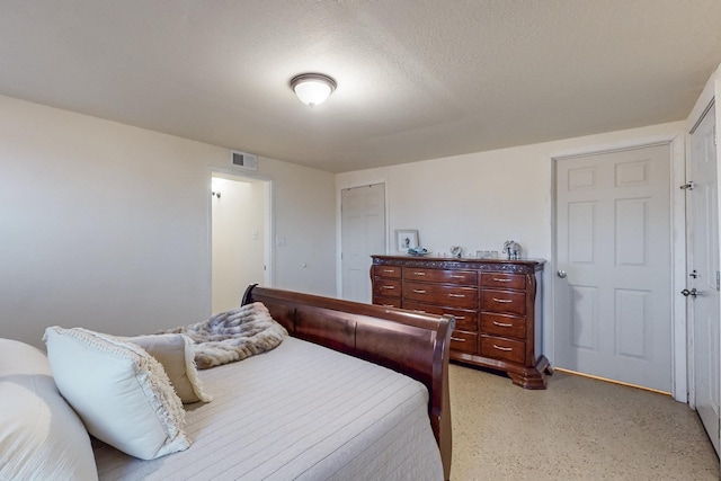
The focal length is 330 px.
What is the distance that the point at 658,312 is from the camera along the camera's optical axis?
2861mm

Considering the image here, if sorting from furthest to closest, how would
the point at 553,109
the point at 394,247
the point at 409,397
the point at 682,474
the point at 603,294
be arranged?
the point at 394,247 → the point at 603,294 → the point at 553,109 → the point at 682,474 → the point at 409,397

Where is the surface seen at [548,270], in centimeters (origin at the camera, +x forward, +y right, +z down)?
(331, 188, 31)

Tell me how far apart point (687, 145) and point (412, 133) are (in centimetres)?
220

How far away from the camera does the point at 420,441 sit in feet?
4.51

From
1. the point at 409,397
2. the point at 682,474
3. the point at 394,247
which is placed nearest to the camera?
the point at 409,397

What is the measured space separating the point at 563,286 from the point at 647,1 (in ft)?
8.37

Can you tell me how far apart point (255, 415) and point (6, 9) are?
2.04 metres

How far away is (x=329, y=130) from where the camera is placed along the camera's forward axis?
3020 mm

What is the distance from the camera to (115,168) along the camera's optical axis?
9.38ft

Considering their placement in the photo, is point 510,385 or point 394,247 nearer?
point 510,385

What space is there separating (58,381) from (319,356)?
106 cm

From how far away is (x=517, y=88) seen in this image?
217 cm

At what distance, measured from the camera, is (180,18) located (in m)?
1.50

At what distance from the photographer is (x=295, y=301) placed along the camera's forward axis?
2277 millimetres

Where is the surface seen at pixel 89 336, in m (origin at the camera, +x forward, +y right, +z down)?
(1.12, -0.93, 0.33)

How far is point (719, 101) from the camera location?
1824 millimetres

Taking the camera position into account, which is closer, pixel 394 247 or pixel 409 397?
pixel 409 397

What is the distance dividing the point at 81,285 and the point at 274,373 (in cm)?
220

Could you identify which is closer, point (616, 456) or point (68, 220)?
point (616, 456)

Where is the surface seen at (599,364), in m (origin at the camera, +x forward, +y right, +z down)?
(3.12, 2.26, 1.17)

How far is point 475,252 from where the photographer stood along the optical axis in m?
3.73

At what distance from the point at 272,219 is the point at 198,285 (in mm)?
1154
